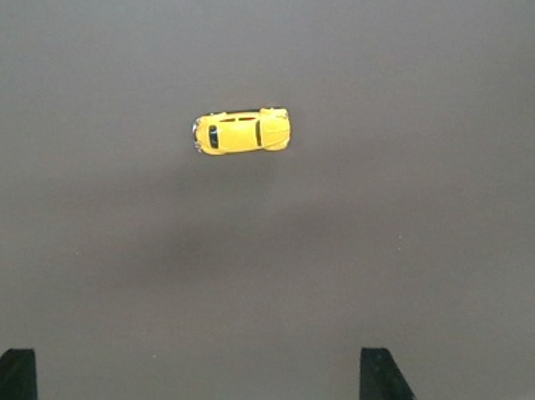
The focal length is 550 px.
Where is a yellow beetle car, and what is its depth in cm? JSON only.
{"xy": [260, 128], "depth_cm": 60.5}
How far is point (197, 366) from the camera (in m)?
0.70
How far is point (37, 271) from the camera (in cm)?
66.4
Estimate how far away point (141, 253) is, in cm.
66.3
